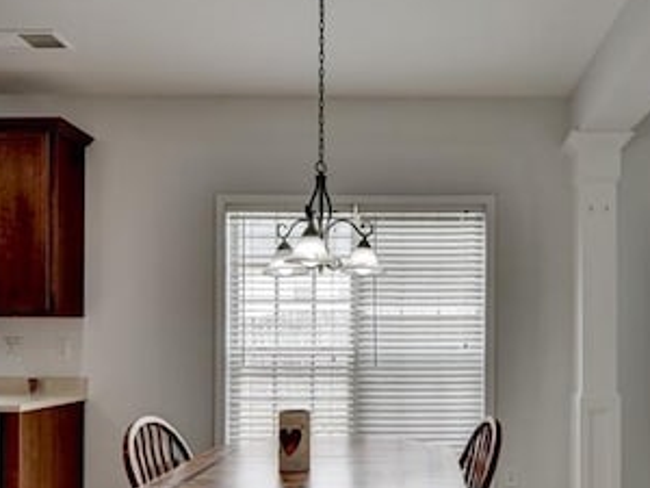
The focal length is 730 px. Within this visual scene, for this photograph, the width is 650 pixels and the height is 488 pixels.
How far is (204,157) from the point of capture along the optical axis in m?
4.74

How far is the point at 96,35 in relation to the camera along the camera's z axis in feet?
12.8

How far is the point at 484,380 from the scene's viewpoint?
4391 millimetres

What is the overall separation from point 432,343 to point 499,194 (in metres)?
1.02

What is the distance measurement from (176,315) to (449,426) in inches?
72.6

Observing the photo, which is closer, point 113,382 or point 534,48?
point 534,48

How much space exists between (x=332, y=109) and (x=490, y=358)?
6.06 feet

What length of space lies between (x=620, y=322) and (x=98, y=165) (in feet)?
11.2

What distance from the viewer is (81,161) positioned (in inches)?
187

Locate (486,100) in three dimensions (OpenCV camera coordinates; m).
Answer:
(1.02, -0.88, 4.63)

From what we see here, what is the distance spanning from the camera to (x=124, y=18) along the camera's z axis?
12.1 feet

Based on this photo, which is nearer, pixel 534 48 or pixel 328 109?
pixel 534 48

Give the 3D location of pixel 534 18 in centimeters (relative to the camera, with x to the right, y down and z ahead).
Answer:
(100, -106, 354)

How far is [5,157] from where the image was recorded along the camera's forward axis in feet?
14.3

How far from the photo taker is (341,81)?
4.41 m

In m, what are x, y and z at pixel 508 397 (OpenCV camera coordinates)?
(1.14, 0.96, 4.40)

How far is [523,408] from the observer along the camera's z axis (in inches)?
173

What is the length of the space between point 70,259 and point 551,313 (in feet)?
9.74

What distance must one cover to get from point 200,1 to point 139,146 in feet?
4.96

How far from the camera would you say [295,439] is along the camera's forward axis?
2645mm
